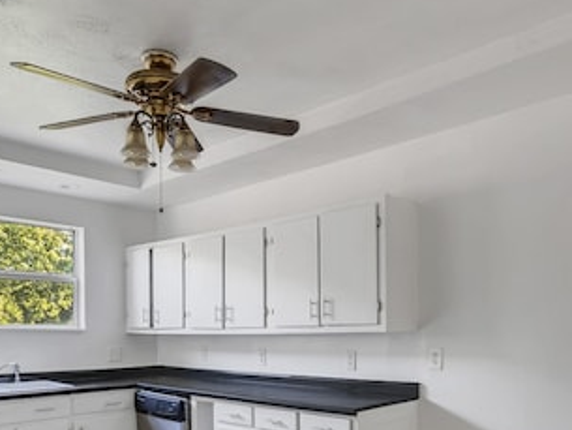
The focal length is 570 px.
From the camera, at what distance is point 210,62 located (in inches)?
83.6

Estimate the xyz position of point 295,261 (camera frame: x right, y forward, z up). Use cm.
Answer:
(6, 373, -32)

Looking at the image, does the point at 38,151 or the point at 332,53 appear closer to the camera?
the point at 332,53

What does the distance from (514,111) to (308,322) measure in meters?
1.69

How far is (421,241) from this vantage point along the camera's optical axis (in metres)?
3.43

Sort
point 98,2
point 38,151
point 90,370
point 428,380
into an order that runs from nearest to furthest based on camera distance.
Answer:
point 98,2 < point 428,380 < point 38,151 < point 90,370

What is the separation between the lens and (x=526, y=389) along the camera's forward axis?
285cm

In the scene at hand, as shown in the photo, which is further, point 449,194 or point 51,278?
point 51,278

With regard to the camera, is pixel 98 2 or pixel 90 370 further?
pixel 90 370

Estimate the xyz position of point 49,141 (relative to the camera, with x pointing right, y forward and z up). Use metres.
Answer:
(-1.60, 3.98, 0.48)

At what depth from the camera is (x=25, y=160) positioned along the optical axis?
4.03 m

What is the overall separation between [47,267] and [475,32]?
376 cm

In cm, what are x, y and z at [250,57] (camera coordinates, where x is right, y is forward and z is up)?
(-17, 283, 73)

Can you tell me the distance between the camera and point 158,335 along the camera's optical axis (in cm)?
533

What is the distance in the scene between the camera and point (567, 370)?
2.72 m

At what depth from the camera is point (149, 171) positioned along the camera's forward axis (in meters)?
4.61

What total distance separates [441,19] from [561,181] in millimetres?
1045

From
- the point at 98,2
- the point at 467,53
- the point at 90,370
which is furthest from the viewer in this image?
the point at 90,370

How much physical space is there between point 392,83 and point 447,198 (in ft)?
2.44

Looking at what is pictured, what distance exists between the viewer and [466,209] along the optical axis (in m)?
3.26

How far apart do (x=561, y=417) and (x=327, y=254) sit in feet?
5.12

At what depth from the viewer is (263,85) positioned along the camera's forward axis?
314cm

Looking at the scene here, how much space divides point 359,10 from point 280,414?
2173 millimetres
